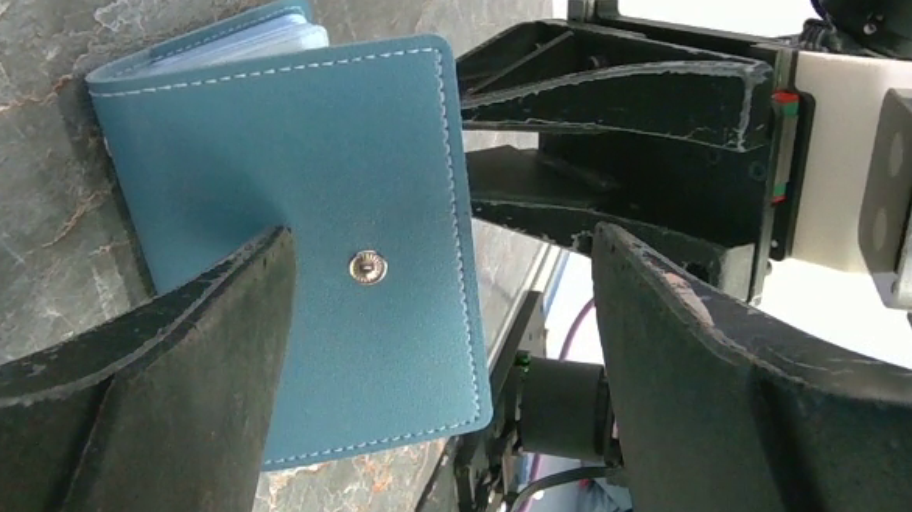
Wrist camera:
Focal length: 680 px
Is the card holder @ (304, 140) positioned less than 2 inches from the arm's fingertips? Return JSON. -> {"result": true}
